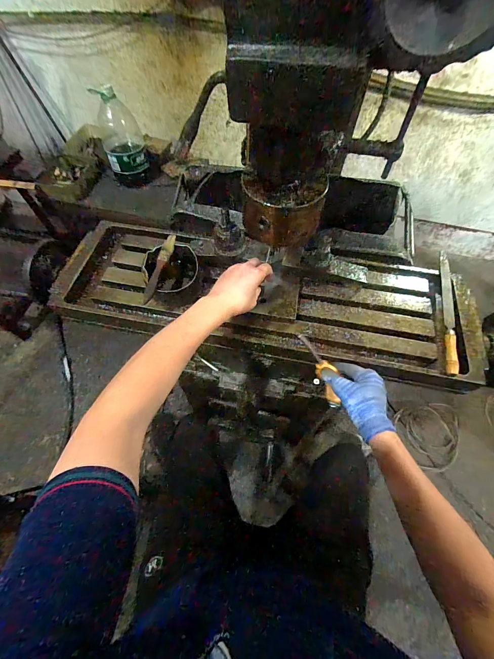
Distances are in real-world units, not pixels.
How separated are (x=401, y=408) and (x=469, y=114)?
1.284 meters

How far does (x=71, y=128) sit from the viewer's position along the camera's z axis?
1.724 metres

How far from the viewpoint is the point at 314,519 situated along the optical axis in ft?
1.969

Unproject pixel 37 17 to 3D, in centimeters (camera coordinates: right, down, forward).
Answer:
(-94.3, -140.0, 129.1)

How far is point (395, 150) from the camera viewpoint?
0.340 m

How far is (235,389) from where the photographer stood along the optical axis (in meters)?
0.656

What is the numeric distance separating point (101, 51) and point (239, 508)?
6.389ft

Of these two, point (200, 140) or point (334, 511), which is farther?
point (200, 140)

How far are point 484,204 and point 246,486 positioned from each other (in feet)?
5.968

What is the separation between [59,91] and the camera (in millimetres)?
1602

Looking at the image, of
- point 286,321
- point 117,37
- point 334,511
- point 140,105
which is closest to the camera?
point 286,321

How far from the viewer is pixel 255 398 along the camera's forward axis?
65.8 cm

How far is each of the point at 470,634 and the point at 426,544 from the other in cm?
7.5

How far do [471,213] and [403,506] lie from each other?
1784mm

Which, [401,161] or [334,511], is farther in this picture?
[401,161]

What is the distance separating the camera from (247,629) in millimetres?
505

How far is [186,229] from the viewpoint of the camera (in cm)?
67.6

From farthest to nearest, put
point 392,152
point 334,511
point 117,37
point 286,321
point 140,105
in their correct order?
1. point 140,105
2. point 117,37
3. point 334,511
4. point 286,321
5. point 392,152

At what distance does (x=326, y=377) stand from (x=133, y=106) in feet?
5.840

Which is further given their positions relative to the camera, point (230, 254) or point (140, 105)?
point (140, 105)

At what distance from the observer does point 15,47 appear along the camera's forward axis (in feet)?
4.724

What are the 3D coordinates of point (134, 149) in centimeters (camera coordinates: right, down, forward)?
(-51.8, -82.7, 132.0)

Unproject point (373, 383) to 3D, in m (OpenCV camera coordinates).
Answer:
(0.196, 0.083, 0.444)
